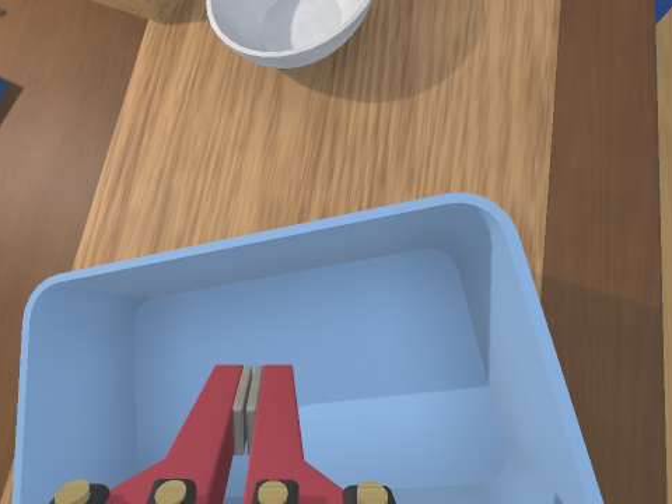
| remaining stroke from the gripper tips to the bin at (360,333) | 0.077 m |
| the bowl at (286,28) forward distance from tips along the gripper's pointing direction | 0.161 m |
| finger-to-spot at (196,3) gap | 0.280 m |
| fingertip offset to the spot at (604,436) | right by 0.144 m, then down by 0.049 m, then forward by 0.043 m |
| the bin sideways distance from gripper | right by 0.046 m |
